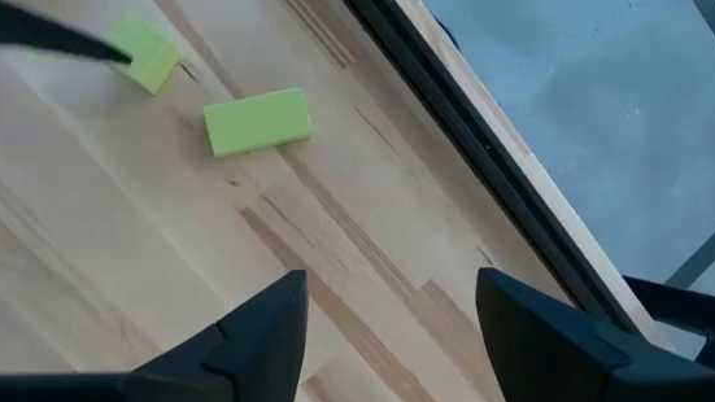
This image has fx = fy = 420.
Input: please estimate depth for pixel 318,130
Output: That's 27.9 cm.
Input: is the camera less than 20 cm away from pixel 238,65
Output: No.
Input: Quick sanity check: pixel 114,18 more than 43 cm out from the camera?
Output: No.
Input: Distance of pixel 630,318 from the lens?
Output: Depth: 31.2 cm.
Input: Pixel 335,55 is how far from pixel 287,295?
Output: Looks like 22.5 cm.
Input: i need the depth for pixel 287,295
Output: Pixel 287,295 sits about 8.9 cm away.
